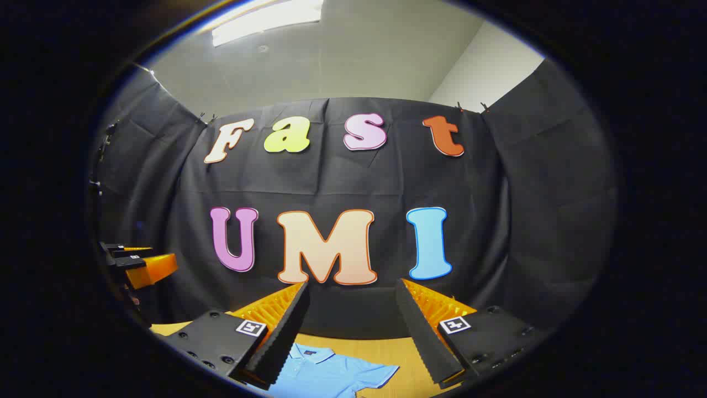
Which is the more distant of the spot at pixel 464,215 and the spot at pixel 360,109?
The spot at pixel 360,109
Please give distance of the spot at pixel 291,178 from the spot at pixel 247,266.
44.0cm
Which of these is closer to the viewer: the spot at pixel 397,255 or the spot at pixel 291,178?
The spot at pixel 397,255
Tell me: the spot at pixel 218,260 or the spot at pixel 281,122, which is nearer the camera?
The spot at pixel 218,260
